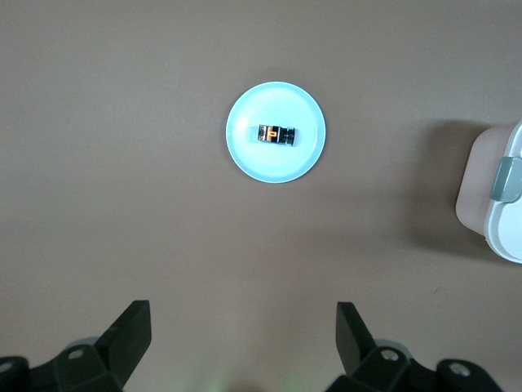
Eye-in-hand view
width of the plate in scene = 18.8 centimeters.
